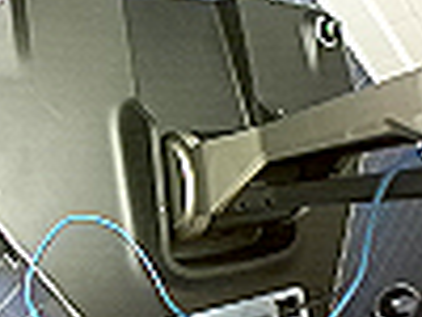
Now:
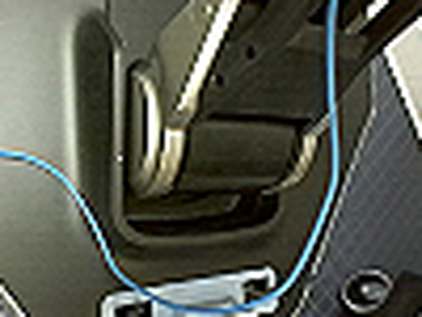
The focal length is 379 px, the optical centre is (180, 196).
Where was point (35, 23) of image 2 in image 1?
[88, 115]
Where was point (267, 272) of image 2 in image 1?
[296, 291]
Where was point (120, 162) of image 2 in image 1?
[163, 213]
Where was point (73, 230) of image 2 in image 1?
[133, 271]
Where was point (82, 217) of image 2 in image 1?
[137, 259]
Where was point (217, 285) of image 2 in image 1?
[253, 306]
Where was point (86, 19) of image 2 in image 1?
[124, 107]
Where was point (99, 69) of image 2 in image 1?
[139, 144]
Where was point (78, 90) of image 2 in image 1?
[125, 161]
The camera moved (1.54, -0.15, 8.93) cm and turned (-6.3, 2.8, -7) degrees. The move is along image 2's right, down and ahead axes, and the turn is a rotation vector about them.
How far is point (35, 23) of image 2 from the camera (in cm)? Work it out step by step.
Match in image 1: (88, 115)
Lens distortion: small
Corrected for the turn = (88, 115) rotated by (6.3, -2.8, 7) degrees = (79, 57)
Shift in x = 79 - 35 = 44 px
Pixels from centre = 79 - 180 = -101 px
Depth = (focal length · move right - pixels from centre · move ahead) / shift = (379 · 1.54 - (-101) · 8.93) / 44 = (583.66 - (-901.93)) / 44 = 1485.59 / 44 = 33.8 cm
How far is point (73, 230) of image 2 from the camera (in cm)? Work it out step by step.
Match in image 1: (133, 271)
Lens distortion: small
Corrected for the turn = (133, 271) rotated by (6.3, -2.8, 7) degrees = (109, 222)
Shift in x = 109 - 73 = 36 px
Pixels from centre = 109 - 180 = -71 px
Depth = (focal length · move right - pixels from centre · move ahead) / shift = (379 · 1.54 - (-71) · 8.93) / 36 = (583.66 - (-634.03)) / 36 = 1217.69 / 36 = 33.8 cm
